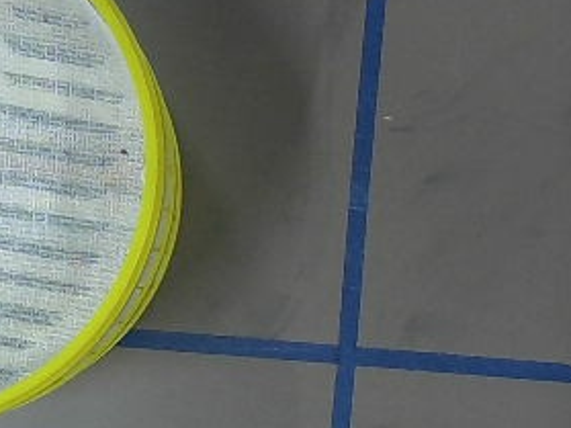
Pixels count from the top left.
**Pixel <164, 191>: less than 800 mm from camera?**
yes

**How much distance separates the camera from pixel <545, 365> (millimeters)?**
485 mm

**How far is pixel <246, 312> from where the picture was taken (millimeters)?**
486 mm

